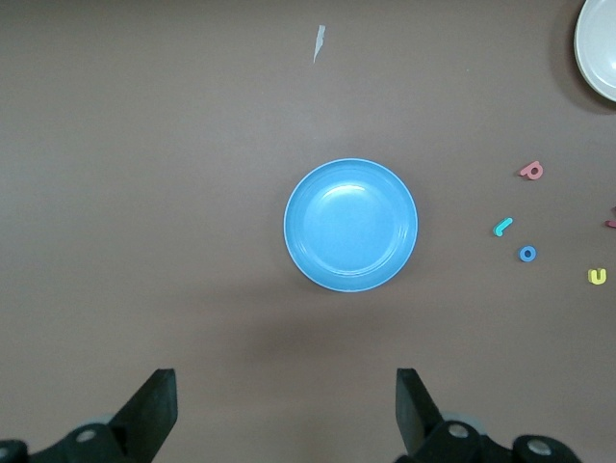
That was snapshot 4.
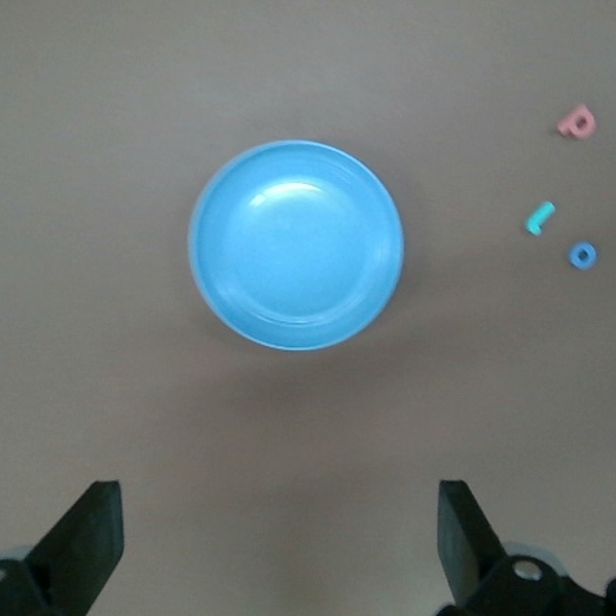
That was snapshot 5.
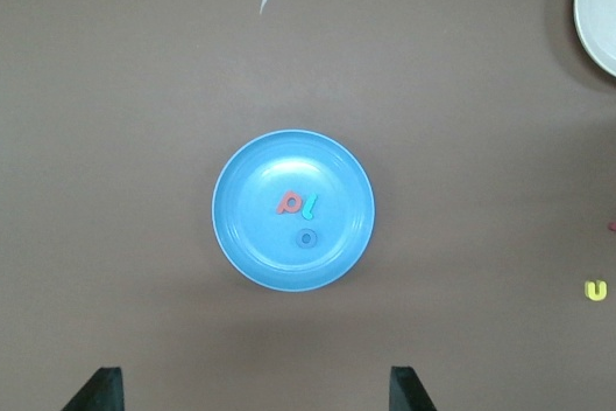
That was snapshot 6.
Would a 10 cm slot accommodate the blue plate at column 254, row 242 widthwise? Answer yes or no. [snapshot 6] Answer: No.
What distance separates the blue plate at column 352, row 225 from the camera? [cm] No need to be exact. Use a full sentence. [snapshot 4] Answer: The blue plate at column 352, row 225 has a depth from the camera of 57 cm.
